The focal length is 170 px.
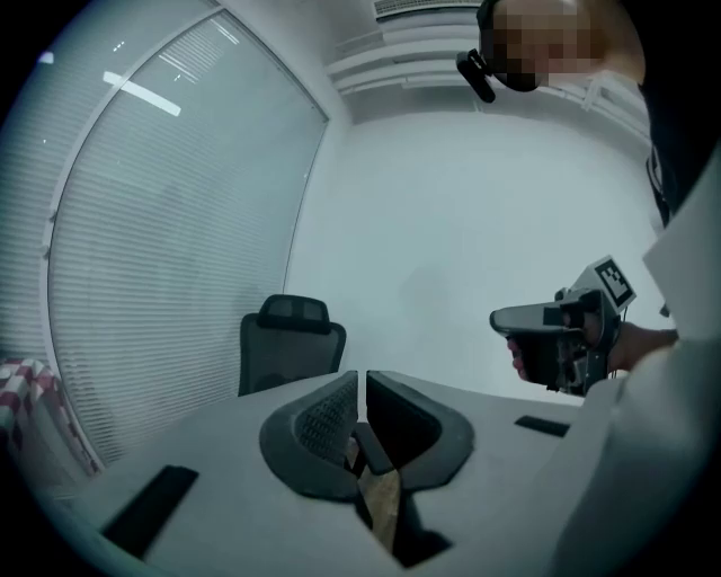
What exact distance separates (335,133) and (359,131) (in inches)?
11.45

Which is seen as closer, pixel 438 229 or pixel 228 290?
pixel 228 290

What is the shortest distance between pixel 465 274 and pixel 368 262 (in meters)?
0.573

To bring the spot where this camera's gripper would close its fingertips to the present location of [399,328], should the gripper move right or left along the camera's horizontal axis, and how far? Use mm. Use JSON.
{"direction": "right", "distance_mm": 214}

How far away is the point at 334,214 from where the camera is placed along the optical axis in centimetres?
120.0

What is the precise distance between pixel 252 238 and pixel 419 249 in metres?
0.910

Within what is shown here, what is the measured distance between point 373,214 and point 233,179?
827 mm

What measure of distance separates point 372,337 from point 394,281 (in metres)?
0.369

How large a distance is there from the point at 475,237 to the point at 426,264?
32.1 centimetres

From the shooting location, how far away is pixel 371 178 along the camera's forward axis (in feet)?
3.674

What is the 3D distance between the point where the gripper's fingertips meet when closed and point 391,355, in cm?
92.6

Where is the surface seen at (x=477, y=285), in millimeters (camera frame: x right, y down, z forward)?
(617, -5, 800)

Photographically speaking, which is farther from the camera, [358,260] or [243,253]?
[358,260]

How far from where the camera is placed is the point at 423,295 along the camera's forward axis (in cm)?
91.5

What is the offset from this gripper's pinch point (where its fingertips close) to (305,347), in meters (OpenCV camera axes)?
(-0.276, 0.245, 0.673)

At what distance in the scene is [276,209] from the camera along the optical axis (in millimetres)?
857

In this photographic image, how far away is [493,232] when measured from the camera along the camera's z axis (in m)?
0.776

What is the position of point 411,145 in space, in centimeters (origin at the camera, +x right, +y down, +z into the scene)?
(37.7, -104.3, 101.7)

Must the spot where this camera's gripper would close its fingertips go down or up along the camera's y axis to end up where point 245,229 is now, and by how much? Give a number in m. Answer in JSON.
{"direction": "up", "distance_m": 0.335}

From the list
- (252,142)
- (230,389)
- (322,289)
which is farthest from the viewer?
(322,289)

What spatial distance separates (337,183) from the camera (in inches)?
48.24

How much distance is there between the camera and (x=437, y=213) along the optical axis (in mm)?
915

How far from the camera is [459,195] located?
0.866 metres

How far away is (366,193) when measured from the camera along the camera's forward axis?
1121mm

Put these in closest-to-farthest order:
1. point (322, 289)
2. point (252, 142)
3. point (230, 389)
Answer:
1. point (252, 142)
2. point (230, 389)
3. point (322, 289)

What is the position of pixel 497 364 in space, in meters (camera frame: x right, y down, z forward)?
(0.722, 0.413, 0.710)
